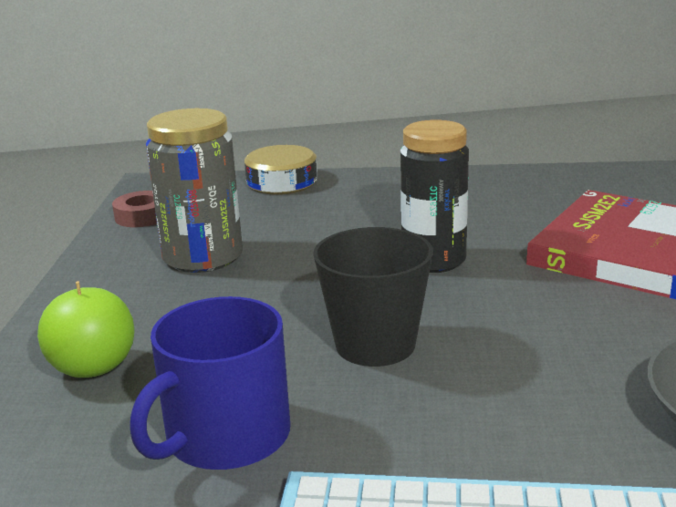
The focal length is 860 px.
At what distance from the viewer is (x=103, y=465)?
562 mm

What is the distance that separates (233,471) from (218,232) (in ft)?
0.980

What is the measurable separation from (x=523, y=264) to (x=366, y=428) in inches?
11.26

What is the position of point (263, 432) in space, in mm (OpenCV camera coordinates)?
(-48, 115, 553)

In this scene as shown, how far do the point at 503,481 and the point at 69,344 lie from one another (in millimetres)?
320

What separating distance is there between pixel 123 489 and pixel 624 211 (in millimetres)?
555

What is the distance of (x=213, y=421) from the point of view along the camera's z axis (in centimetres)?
53.7

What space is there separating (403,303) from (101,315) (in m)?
0.221

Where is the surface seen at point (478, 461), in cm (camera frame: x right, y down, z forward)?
(9.0, 13.3, 54.9)

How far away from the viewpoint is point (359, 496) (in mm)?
504

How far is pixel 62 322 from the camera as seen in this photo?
0.624m

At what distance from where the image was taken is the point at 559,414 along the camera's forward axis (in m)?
0.591

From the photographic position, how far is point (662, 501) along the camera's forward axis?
0.489 meters

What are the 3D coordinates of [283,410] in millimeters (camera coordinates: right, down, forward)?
(-36, 104, 567)

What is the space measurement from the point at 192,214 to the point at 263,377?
283 mm

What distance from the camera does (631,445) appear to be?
0.557m

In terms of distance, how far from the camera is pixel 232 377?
526 mm

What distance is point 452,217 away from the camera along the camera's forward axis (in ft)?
2.518
